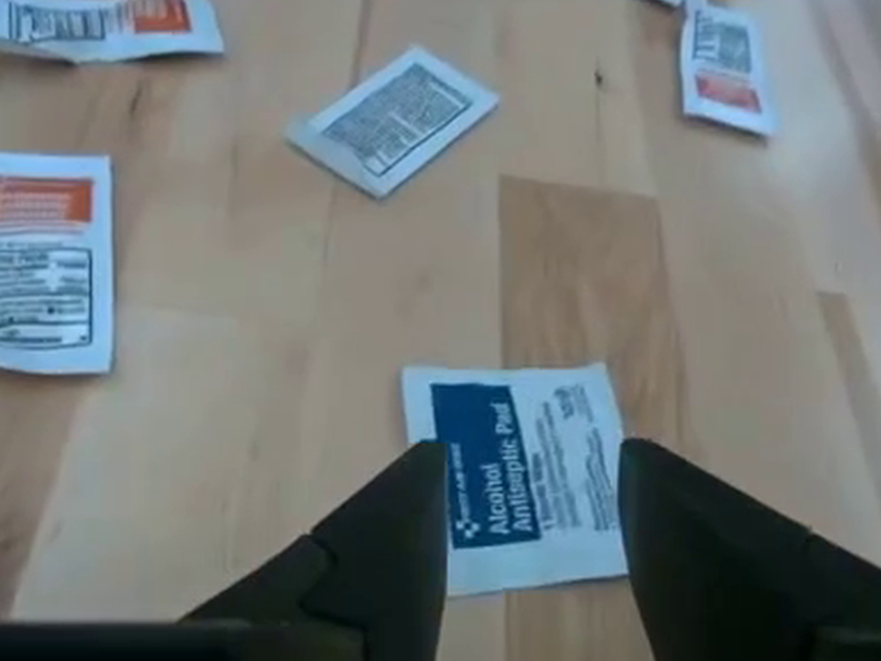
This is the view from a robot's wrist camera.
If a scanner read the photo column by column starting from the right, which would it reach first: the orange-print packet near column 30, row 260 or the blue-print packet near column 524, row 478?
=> the blue-print packet
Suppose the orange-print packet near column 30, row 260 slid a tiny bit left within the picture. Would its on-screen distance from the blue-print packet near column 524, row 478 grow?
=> yes
